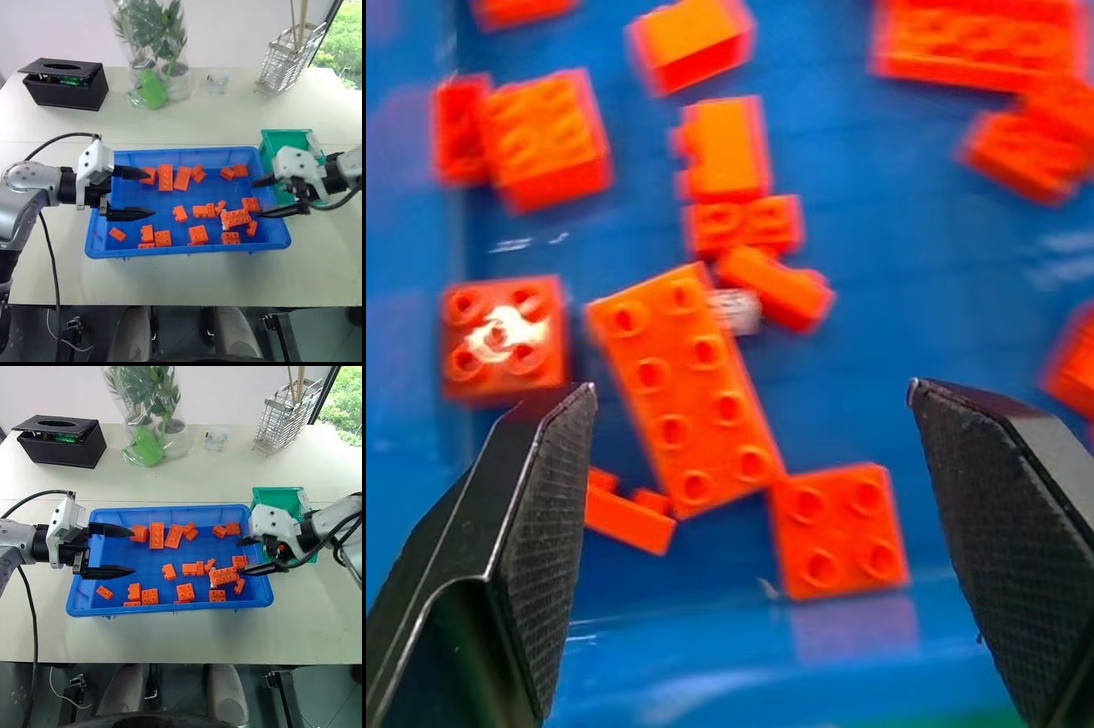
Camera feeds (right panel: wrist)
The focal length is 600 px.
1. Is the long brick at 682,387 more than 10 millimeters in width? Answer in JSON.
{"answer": true}
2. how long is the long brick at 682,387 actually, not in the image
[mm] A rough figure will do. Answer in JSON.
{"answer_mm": 59}
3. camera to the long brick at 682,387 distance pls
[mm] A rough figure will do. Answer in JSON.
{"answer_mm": 150}
